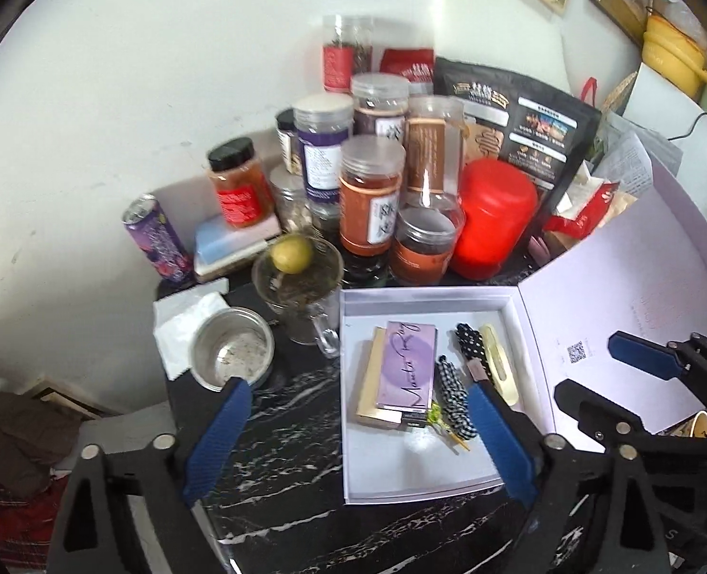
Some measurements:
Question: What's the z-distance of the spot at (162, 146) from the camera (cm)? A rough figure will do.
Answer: 27

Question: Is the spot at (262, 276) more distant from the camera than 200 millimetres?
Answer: Yes

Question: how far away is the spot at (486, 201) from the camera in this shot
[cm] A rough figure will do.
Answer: 29

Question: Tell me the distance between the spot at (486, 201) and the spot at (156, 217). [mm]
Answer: 395

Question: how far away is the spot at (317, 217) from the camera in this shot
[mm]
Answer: 340

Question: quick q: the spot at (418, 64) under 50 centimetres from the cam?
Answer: Yes

